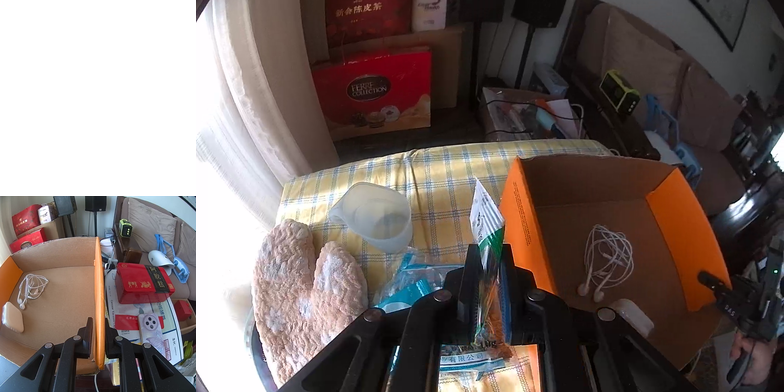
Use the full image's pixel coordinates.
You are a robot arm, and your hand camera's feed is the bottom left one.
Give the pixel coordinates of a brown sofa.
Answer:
(189, 256)

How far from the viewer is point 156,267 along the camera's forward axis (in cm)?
28.7

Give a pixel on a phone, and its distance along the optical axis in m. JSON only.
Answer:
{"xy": [151, 329], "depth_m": 0.226}

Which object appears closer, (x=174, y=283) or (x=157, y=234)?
(x=174, y=283)

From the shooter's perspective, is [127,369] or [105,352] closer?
[127,369]

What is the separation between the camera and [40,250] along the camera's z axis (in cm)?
20.1

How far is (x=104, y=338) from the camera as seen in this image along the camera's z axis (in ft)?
0.234

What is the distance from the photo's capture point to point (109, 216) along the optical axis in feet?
2.386

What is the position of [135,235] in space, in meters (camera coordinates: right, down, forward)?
(0.299, -0.463, 0.588)

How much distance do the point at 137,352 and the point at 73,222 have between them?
3.462 feet

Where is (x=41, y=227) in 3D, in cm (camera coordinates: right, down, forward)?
(-41.9, -50.3, 46.1)

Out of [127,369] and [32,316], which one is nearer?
[127,369]

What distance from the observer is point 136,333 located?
23.1 centimetres

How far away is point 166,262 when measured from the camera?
0.451 metres

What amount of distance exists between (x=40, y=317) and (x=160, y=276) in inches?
14.75

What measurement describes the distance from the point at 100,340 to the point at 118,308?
0.713ft

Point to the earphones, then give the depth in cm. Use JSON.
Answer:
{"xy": [31, 286], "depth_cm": 21.9}

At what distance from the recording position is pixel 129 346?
0.210ft

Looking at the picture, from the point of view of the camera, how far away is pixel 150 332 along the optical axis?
8.66 inches

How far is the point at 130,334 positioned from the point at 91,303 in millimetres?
146

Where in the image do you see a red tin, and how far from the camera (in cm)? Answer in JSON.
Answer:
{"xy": [143, 283], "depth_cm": 24.2}
